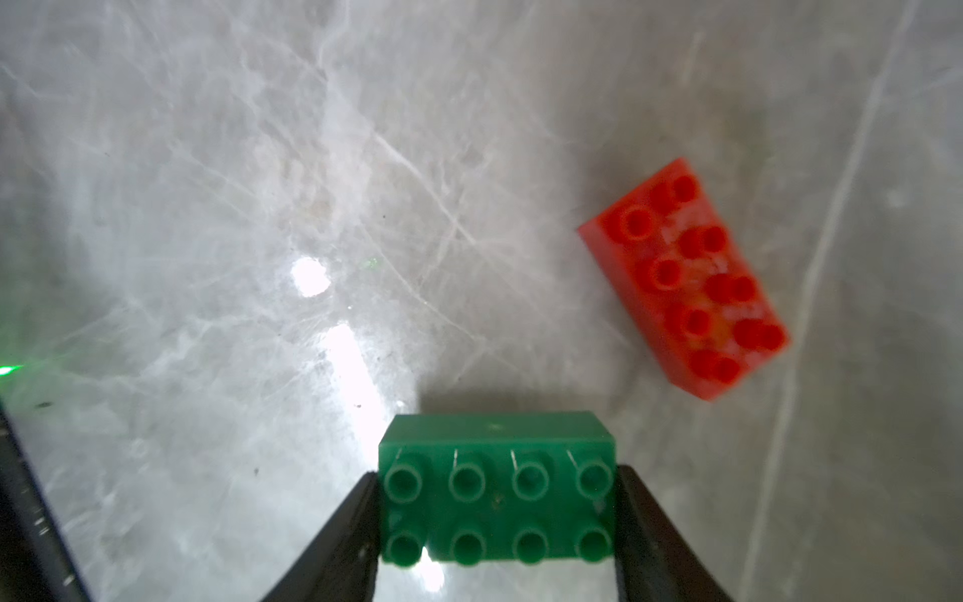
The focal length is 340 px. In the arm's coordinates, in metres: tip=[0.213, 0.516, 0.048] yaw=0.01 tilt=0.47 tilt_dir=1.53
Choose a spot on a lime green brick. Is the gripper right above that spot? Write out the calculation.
Lime green brick: at (496, 485)
Where the gripper would land: (480, 492)
Error right in the image ≈ 0.003 m
Error up in the image ≈ 0.006 m
Image right, in the arm's axes = (cos(yaw), sin(yaw)) = (cos(0.01), sin(0.01)) = (1.000, 0.010)
Image up, in the arm's axes = (-sin(yaw), cos(yaw)) = (-0.010, 1.000)
Move = error right × image right + error up × image up = 0.003 × (1.000, 0.010) + 0.006 × (-0.010, 1.000) = (0.003, 0.006) m
Target = tip + move = (0.213, 0.516) + (0.003, 0.006) = (0.216, 0.522) m
Length of the move = √(0.003² + 0.006²) = 0.007 m
Lined up (within 0.02 m)? 0.007 < 0.02, so yes
